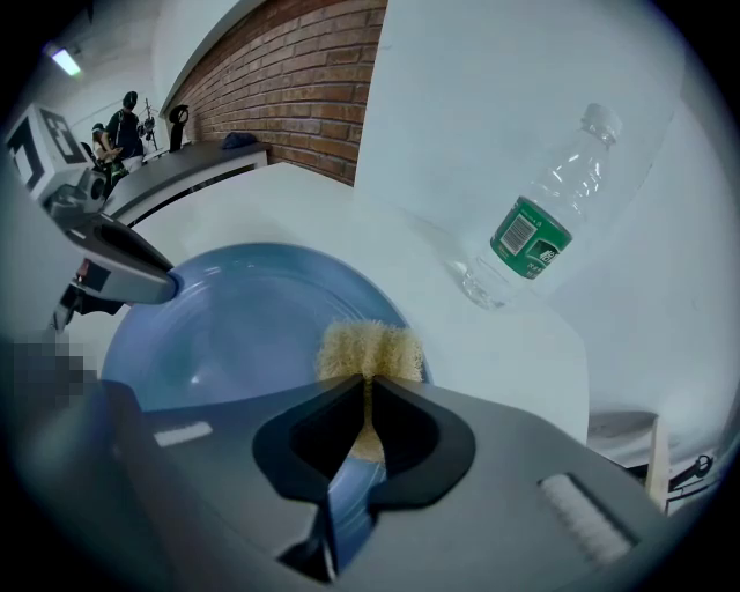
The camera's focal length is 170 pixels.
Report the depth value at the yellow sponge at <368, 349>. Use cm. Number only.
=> 12
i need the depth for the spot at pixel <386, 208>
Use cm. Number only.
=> 29
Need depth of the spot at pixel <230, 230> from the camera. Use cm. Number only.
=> 20
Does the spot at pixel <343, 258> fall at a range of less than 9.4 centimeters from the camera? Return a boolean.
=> false
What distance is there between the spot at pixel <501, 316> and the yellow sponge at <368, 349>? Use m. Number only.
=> 0.18
